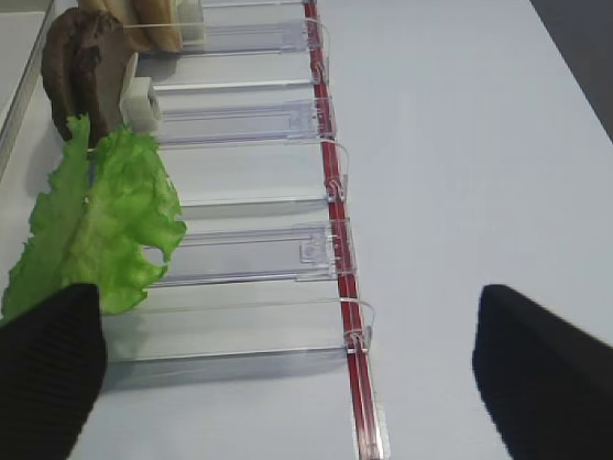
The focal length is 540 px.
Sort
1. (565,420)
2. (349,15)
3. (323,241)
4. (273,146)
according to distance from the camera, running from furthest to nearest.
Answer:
1. (349,15)
2. (273,146)
3. (323,241)
4. (565,420)

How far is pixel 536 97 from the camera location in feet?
1.36

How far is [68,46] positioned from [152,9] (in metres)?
0.10

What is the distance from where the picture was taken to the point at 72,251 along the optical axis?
27.2 cm

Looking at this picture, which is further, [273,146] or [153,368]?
[273,146]

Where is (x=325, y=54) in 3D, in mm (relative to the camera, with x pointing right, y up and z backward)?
(16, 148, -445)

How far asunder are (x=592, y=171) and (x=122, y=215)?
308 mm

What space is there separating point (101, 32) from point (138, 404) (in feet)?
0.70

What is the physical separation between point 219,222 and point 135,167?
3.69 inches

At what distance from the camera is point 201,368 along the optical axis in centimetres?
29.3

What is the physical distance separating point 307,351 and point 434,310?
3.01 inches

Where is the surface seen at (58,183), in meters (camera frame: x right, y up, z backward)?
(-0.114, 0.022, -0.246)

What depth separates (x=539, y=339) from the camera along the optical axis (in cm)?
9.6

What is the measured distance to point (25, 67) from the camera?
430 millimetres

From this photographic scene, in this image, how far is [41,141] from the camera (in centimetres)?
38.8

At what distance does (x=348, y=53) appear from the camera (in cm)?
44.5

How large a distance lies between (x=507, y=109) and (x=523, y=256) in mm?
132

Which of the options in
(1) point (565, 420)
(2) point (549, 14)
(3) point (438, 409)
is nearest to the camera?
(1) point (565, 420)

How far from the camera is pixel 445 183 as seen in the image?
0.37 m

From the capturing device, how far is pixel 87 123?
27.3 centimetres

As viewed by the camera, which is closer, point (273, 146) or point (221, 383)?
point (221, 383)

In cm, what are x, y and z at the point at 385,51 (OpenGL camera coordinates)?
(6.7, 15.0, -44.7)

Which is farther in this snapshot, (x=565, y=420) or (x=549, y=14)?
(x=549, y=14)
